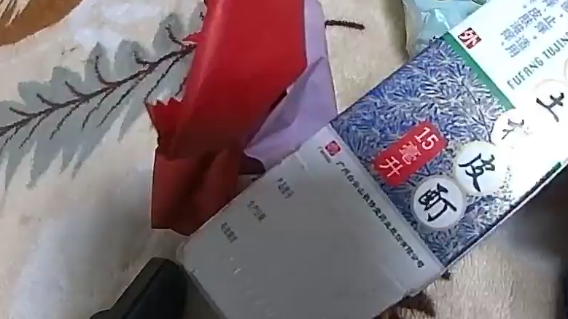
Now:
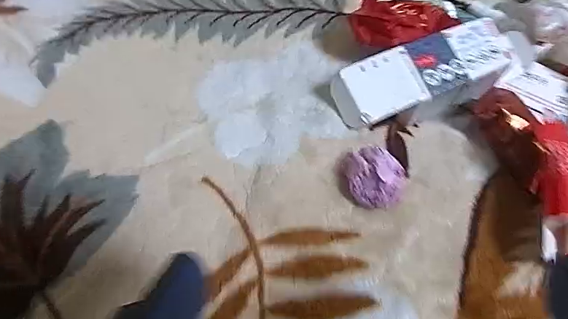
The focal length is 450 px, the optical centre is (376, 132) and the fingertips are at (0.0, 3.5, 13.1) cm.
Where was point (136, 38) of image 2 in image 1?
out of view
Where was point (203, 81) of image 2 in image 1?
[20, 275]
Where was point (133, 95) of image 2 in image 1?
out of view
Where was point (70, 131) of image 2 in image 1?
out of view
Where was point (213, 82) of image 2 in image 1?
[33, 274]
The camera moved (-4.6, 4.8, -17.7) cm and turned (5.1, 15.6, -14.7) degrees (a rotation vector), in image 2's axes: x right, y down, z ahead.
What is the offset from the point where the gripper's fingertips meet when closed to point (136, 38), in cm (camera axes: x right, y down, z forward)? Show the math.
Same point in image 1: out of view, so can't triangulate
Estimated depth ≈ 24.5 cm
Right of the camera ≈ -14.8 cm
Down from the camera ≈ -5.8 cm
From the fingertips = (right, down, depth) - fingertips = (-14.8, -5.8, 24.5) - (0.0, 3.5, 13.1) = (-14.8, -9.3, 11.4) cm
Between the fingers? no
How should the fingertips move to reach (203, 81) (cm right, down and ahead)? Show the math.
Same point in image 1: (20, 275)
Lens distortion: too large to triangulate
Estimated depth ≈ 24.1 cm
Right of the camera ≈ -9.9 cm
Down from the camera ≈ -2.9 cm
From the fingertips = (right, down, depth) - fingertips = (-9.9, -2.9, 24.1) - (0.0, 3.5, 13.1) = (-9.9, -6.4, 11.0) cm
Between the fingers? no
